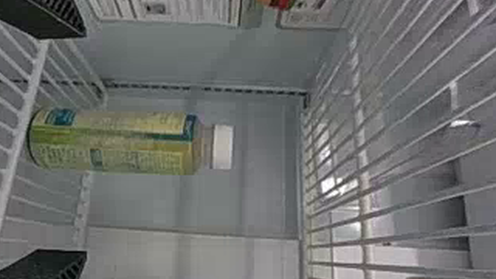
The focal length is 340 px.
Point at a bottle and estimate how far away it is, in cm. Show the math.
Pixel: (127, 143)
Opposite edges: (28, 138), (231, 145)
Size in the image = √((231 − 28)² + (145 − 138)²) = 203 px
Actual size ≈ 17.3 cm
Distance from the camera = focal length × actual size / size in the image = 340 × 17.3 / 203 = 29.0 cm
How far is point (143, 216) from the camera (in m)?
0.44
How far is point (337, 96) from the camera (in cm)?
32.8
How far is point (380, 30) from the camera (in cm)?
24.8
